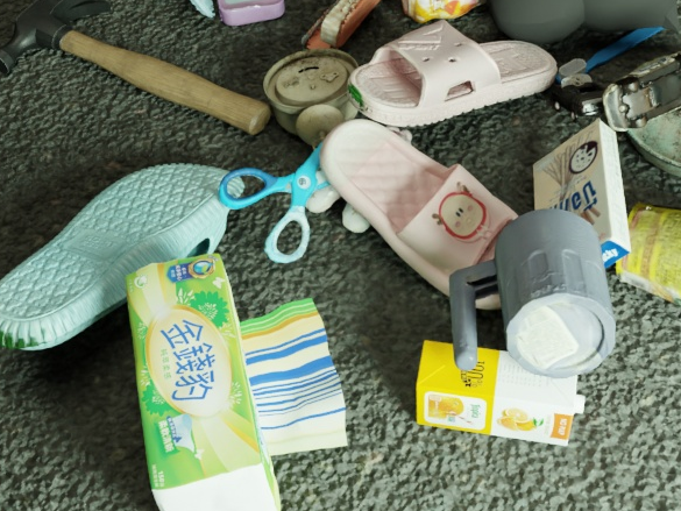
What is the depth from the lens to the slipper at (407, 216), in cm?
92.0
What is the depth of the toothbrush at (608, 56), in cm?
110.2
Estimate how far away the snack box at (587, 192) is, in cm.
91.2
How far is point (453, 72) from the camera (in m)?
0.98
